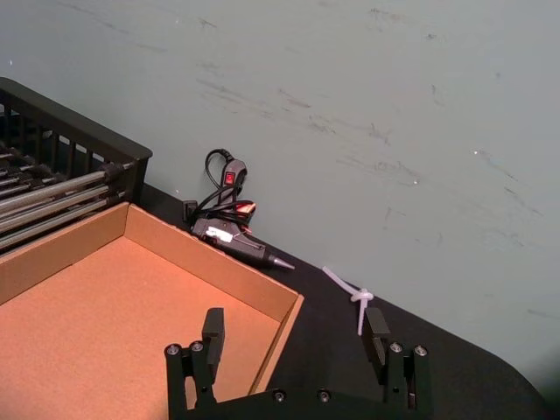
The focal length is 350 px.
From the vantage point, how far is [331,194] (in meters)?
0.395

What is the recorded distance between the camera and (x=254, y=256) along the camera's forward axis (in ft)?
1.259

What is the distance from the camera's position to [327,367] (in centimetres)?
30.7

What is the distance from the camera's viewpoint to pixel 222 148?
0.418 metres

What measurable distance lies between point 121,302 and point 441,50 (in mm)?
362

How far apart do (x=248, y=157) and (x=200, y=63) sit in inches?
4.64

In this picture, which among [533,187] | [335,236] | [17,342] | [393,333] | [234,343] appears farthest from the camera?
[335,236]

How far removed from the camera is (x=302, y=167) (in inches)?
15.52

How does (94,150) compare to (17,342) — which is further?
(94,150)

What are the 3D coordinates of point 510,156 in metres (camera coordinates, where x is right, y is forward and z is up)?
(0.218, 0.327, 0.057)

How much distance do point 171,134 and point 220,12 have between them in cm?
15.3

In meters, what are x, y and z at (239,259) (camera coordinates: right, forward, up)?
(-0.049, 0.392, -0.050)

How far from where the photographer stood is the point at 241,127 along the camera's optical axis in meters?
0.400

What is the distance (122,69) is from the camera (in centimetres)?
42.6

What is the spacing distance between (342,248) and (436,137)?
0.525 feet

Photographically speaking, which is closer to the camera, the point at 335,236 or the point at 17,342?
the point at 17,342

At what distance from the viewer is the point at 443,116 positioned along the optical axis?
0.332 meters

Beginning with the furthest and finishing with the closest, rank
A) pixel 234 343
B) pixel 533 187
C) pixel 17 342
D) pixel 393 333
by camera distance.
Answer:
pixel 393 333 > pixel 533 187 > pixel 234 343 > pixel 17 342

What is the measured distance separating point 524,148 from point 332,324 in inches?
9.88

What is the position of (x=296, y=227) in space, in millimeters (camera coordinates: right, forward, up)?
(17, 424, -14)

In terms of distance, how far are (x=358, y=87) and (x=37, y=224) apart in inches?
12.21

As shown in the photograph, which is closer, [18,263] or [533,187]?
[18,263]

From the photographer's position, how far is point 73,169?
1.215ft
